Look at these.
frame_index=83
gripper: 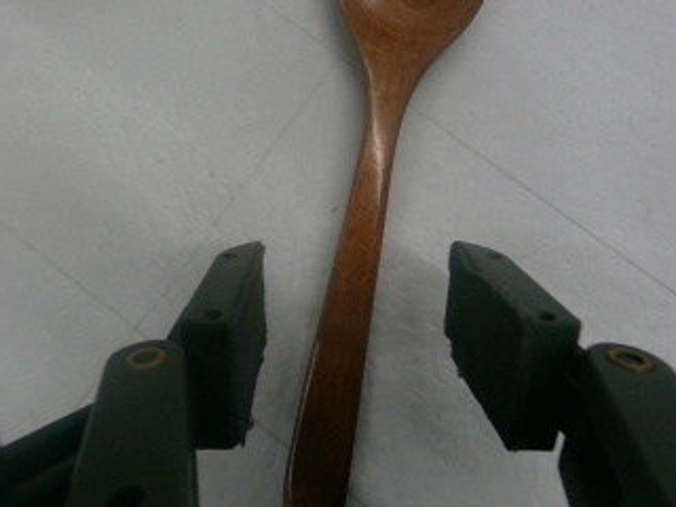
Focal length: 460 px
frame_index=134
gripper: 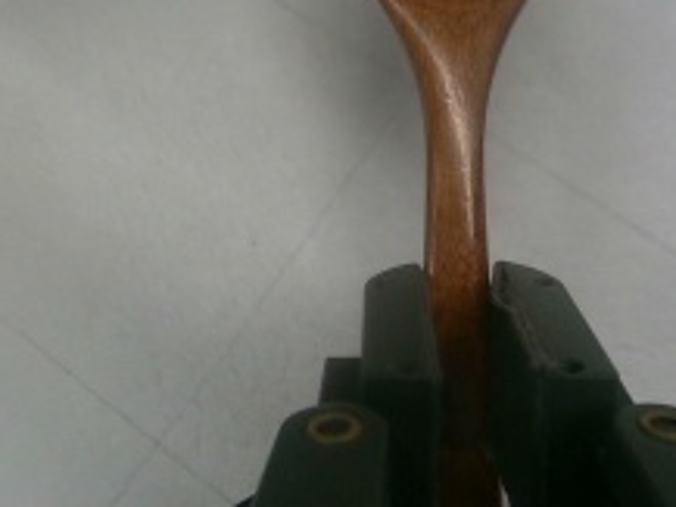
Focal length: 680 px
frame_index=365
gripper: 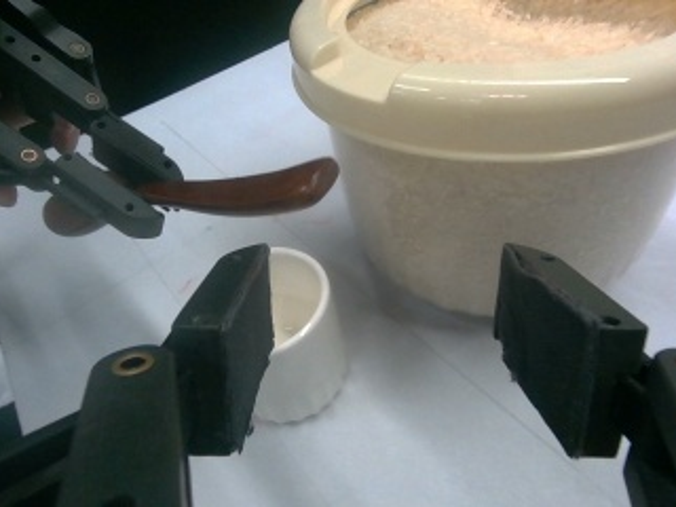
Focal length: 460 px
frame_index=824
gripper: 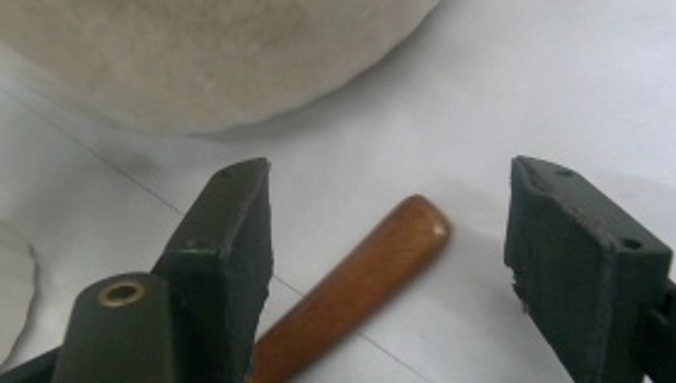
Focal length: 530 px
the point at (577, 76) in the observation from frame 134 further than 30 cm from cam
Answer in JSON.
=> {"result": false}
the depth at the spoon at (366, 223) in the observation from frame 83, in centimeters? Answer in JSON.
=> {"result_cm": 11.6}
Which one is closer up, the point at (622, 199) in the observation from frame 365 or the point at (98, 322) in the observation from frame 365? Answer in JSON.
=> {"result": "point at (622, 199) in the observation from frame 365"}
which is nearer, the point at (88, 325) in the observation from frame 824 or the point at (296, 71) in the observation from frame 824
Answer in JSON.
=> {"result": "point at (88, 325) in the observation from frame 824"}
